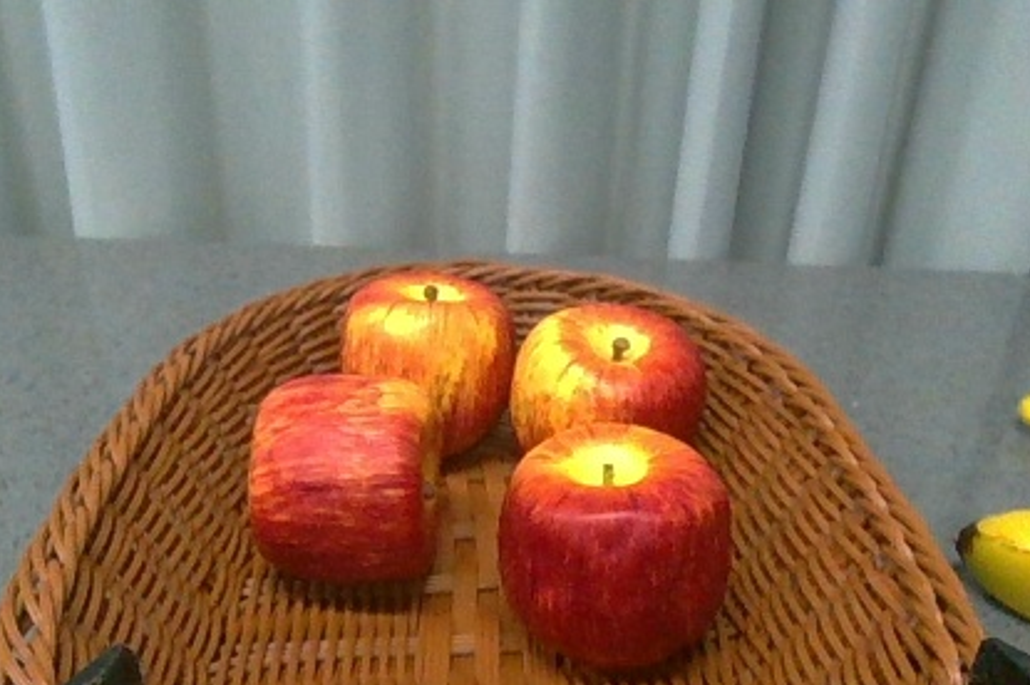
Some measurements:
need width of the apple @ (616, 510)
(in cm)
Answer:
6.4 cm.
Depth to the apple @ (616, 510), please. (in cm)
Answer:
26.3 cm.
